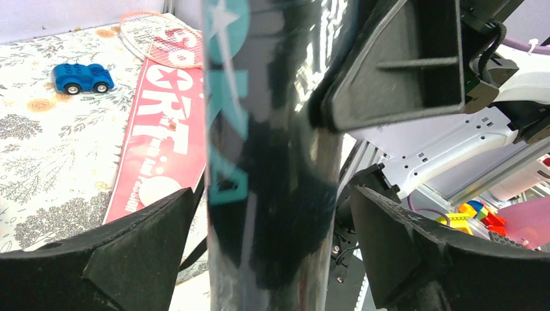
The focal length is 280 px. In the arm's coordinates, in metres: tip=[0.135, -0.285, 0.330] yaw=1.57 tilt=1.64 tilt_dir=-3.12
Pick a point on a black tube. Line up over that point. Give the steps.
Black tube: pixel (279, 42)
Spot straight below the gripper: (272, 193)
Offset right in the image ≈ -0.026 m (as if seen from straight overhead; perspective puts the point's pixel right of the landing spot)
Offset up in the image ≈ 0.001 m
Image right, in the arm's axes = (cos(yaw), sin(yaw)) = (cos(1.57), sin(1.57)) = (0.001, 1.000)
Image up, in the arm's axes = (-sin(yaw), cos(yaw)) = (-1.000, 0.001)
Move = offset right × image right + offset up × image up = -0.026 × (0.001, 1.000) + 0.001 × (-1.000, 0.001) = (-0.001, -0.026) m
Goal = tip + move = (0.135, -0.285) + (-0.001, -0.026) = (0.134, -0.311) m
Distance to move = √((-0.001)² + (-0.026)²) = 0.026 m
Already lined up (within 0.02 m)? 0.026 ≥ 0.02, so no
